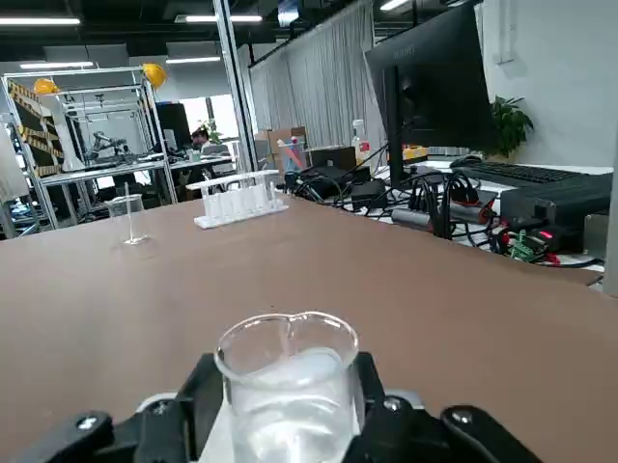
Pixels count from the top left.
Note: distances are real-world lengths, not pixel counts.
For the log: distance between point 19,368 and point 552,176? Approx. 1016 mm.
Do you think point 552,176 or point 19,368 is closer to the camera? Point 19,368.
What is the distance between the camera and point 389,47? Approx. 1080 mm.
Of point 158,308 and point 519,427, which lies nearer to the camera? Point 519,427.
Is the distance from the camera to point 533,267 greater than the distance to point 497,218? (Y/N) N.
